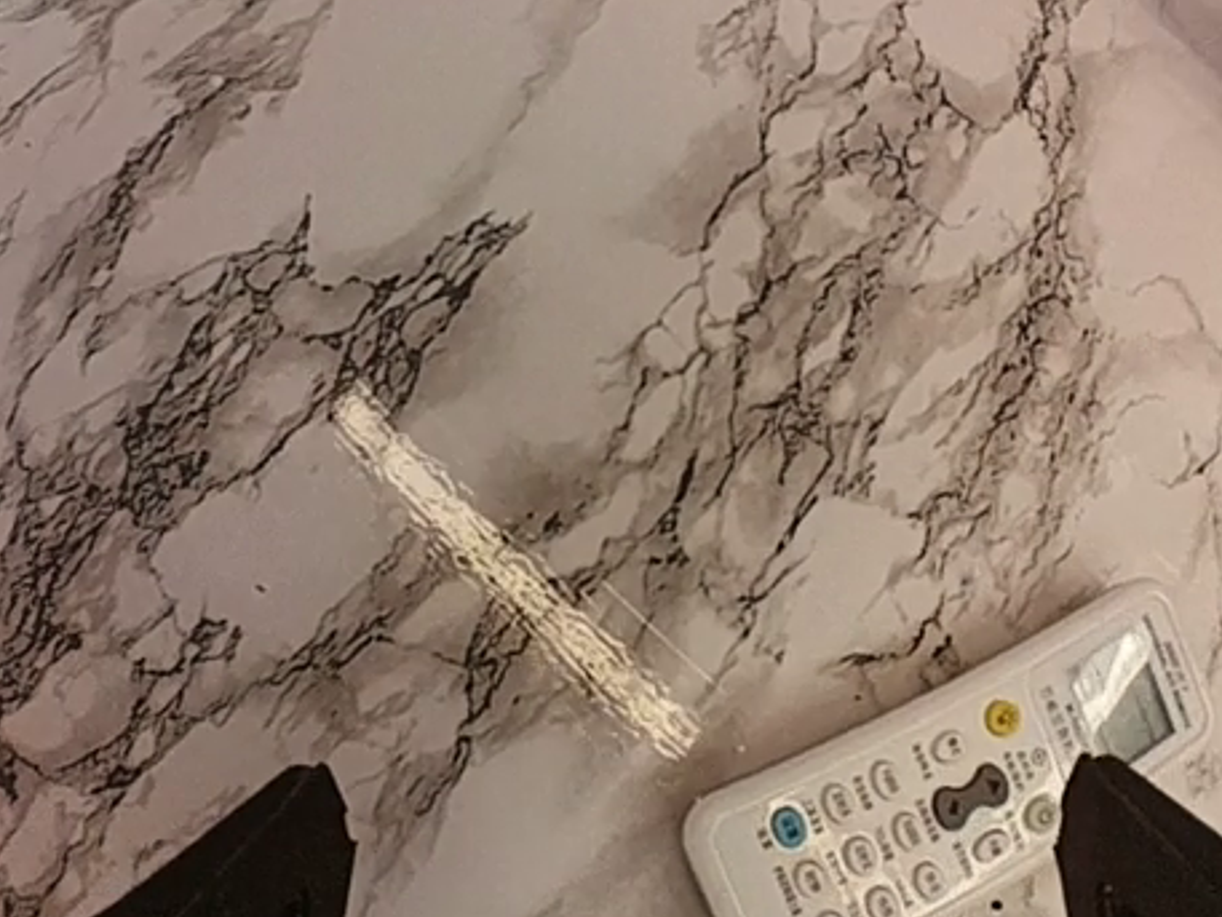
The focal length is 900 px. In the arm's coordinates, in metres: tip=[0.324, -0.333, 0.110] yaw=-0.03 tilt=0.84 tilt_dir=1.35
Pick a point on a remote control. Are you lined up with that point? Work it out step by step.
Remote control: pixel (832, 856)
Going straight down, the gripper lands at: (614, 776)
Offset right in the picture ~ 0.043 m
Offset up in the picture ~ -0.017 m
Picture right, in the arm's axes = (cos(yaw), sin(yaw)) = (cos(-0.03), sin(-0.03)) = (1.000, -0.030)
Picture up, in the arm's axes = (-sin(yaw), cos(yaw)) = (0.030, 1.000)
Move = offset right * picture right + offset up * picture up = 0.043 * (1.000, -0.030) + (-0.017) * (0.030, 1.000) = (0.042, -0.018) m
Target = tip + move = (0.324, -0.333) + (0.042, -0.018) = (0.366, -0.351) m
Distance to move = sqrt(0.042**2 + (-0.018)**2) = 0.046 m
Lined up (within 0.02 m)? 0.046 >= 0.02, so no
